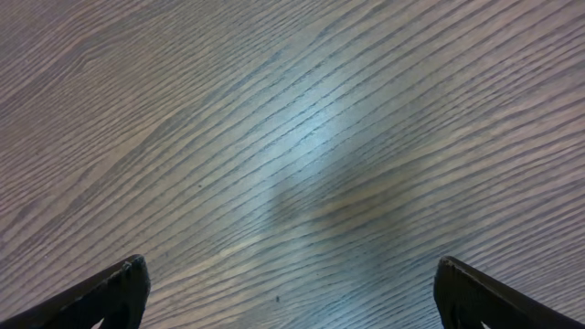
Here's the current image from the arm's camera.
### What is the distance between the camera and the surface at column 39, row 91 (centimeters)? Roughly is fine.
27

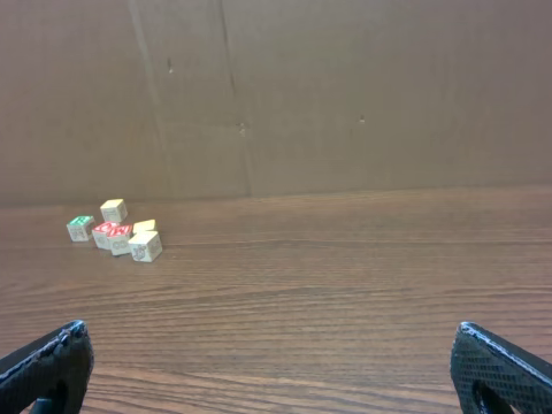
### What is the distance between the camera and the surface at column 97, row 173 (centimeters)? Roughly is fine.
70

